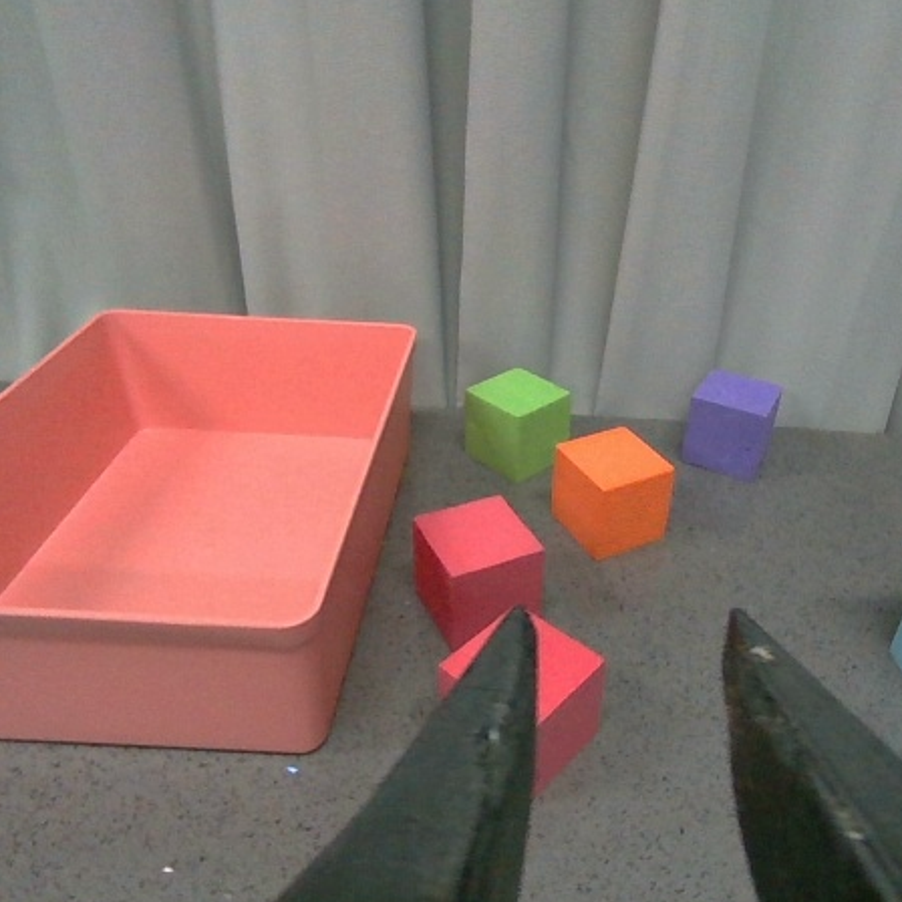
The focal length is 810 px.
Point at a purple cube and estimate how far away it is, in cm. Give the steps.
Location: (735, 405)
Opposite edges: (718, 470), (742, 374)
Size in pixels = √((742 - 718)² + (470 - 374)²) = 99 px
Actual size ≈ 8.1 cm
Depth = focal length · actual size / size in pixels = 810 · 8.1 / 99 = 66.3 cm
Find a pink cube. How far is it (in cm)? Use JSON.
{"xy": [480, 560], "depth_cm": 45.7}
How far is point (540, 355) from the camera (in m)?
0.71
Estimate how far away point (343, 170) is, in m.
0.62
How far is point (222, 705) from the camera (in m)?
0.38
